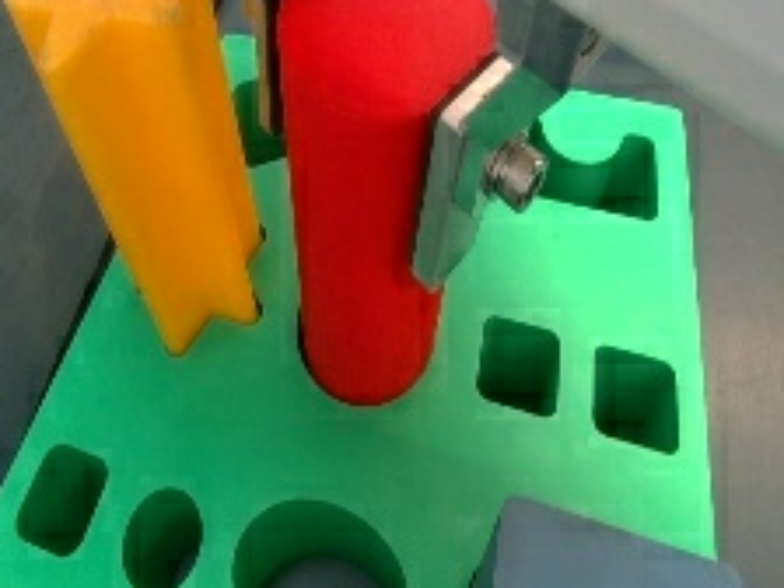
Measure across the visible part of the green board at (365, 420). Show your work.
True span ≈ 23.9 cm
Edge pixels: (25, 446), (702, 396)
Apparent span = √((702 - 25)² + (446 - 396)²) = 679 px
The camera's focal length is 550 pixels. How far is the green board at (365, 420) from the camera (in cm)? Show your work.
Depth = focal length · true span / apparent span = 550 · 23.9 / 679 = 19.4 cm
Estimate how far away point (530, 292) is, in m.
0.209
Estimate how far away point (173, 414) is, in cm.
20.0
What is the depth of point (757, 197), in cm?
28.0
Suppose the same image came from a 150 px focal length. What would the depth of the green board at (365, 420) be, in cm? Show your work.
Depth = focal length · true span / apparent span = 150 · 23.9 / 679 = 5.3 cm
